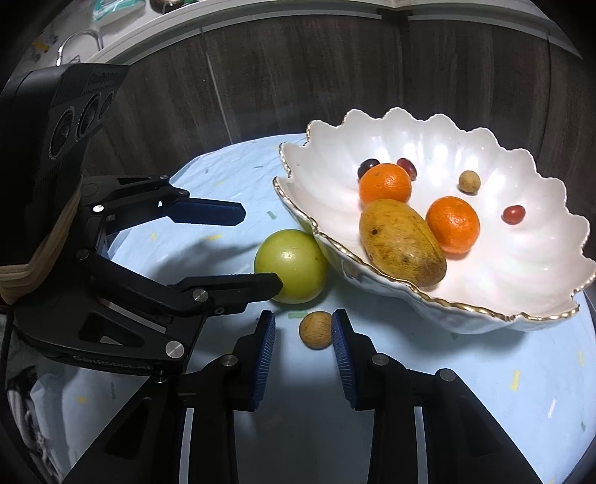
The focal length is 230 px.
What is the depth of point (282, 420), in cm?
10.4
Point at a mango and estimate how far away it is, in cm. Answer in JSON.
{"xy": [400, 244], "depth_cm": 12.5}
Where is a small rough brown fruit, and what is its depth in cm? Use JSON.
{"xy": [315, 326], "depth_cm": 12.5}
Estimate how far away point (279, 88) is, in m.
0.385
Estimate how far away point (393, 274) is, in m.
0.131
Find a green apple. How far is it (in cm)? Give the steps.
Location: (290, 252)
Opposite edges: (270, 234), (313, 298)
Apparent size = sqrt((313 - 270)^2 + (298 - 234)^2) = 77 px
Real size ≈ 4.7 cm
Depth = focal length * real size / apparent size = 230 * 4.7 / 77 = 14.0 cm
